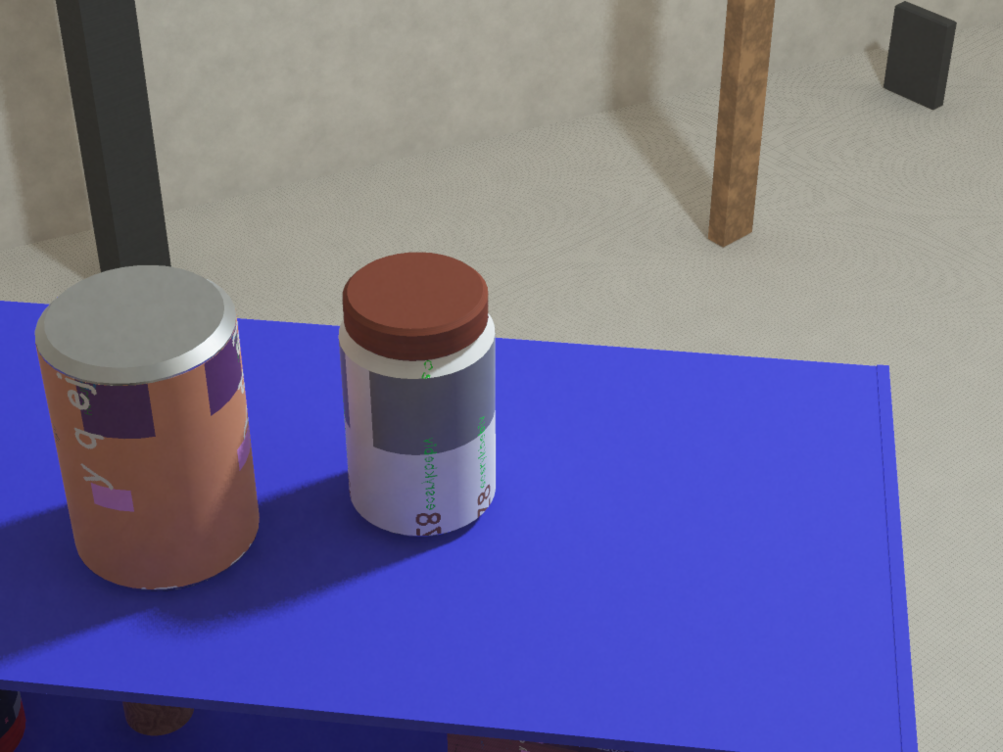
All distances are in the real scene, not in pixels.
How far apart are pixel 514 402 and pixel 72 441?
0.214 metres

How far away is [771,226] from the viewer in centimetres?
352.0

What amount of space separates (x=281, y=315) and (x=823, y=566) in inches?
103.64

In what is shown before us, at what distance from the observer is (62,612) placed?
687mm

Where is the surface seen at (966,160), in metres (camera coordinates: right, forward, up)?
(0.979, 3.727, 0.455)

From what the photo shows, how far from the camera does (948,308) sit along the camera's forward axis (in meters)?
3.292

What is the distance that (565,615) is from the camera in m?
0.685

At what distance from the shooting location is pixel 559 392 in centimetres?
79.8

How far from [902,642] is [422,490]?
0.636 feet

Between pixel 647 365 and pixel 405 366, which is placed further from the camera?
pixel 647 365

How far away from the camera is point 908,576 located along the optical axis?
107.12 inches

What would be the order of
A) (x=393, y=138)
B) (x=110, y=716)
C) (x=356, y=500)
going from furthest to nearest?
(x=393, y=138), (x=110, y=716), (x=356, y=500)

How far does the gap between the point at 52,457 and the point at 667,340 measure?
8.215 ft

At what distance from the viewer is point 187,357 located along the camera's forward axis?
63.6 centimetres

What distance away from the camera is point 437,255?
0.696m

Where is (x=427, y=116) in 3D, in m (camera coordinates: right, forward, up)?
(-0.155, 3.705, 0.545)

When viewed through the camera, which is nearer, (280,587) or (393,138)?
(280,587)

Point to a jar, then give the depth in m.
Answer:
(418, 393), 0.669 m
